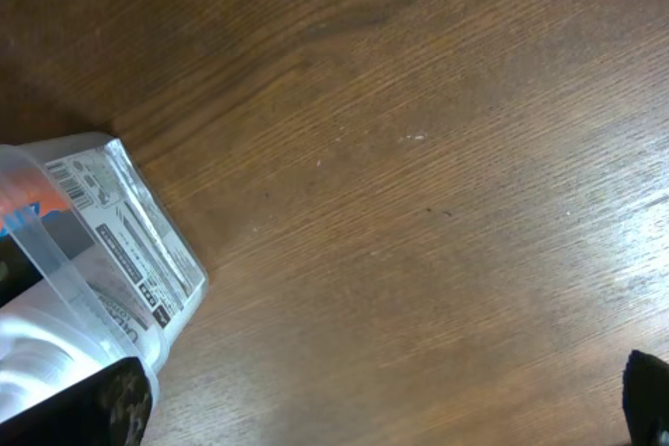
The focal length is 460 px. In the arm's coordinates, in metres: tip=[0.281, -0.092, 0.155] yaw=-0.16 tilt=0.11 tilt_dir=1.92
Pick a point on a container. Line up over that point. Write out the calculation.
Container: pixel (107, 310)
Spot straight below the gripper: (386, 181)
Error right in the image ≈ -0.113 m
Error up in the image ≈ -0.033 m
Image right, in the arm's axes = (cos(yaw), sin(yaw)) = (cos(-0.16), sin(-0.16)) = (0.987, -0.159)
Image up, in the arm's axes = (-sin(yaw), cos(yaw)) = (0.159, 0.987)
Move = error right · image right + error up · image up = -0.113 · (0.987, -0.159) + (-0.033) · (0.159, 0.987) = (-0.117, -0.015) m
Goal = tip + move = (0.281, -0.092) + (-0.117, -0.015) = (0.164, -0.107) m
Length of the move = √((-0.117)² + (-0.015)²) = 0.118 m
Lined up before moving (within 0.02 m)? 0.118 ≥ 0.02, so no
